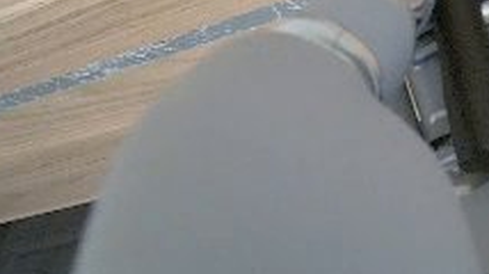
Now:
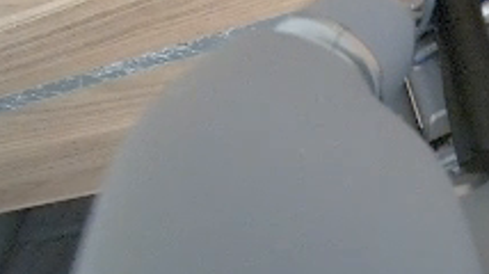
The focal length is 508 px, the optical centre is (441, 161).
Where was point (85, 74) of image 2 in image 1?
[62, 76]
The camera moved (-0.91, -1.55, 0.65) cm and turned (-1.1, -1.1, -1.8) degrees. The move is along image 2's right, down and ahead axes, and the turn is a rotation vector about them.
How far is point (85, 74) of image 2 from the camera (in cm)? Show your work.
In image 1: (62, 76)
Lens distortion: small, but non-square pixels can throw off triangulation
Depth by eye: about 38.2 cm
